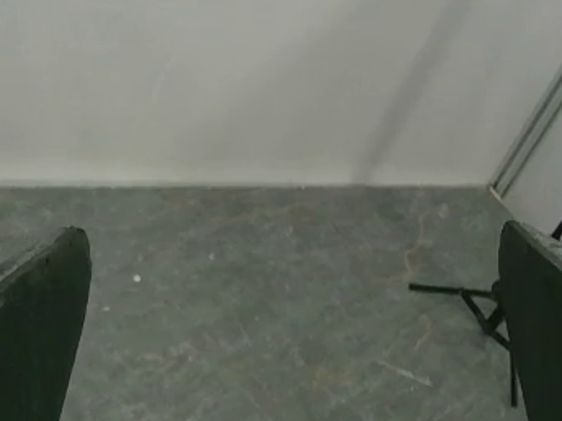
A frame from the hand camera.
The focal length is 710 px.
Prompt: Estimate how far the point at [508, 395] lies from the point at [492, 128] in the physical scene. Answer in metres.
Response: 0.455

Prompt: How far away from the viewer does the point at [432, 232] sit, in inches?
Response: 39.7

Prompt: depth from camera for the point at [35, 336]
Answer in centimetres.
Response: 12.0

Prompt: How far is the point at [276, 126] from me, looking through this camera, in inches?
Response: 36.9

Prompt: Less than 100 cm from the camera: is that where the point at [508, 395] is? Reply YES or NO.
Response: YES

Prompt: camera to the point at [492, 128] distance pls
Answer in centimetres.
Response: 110.6

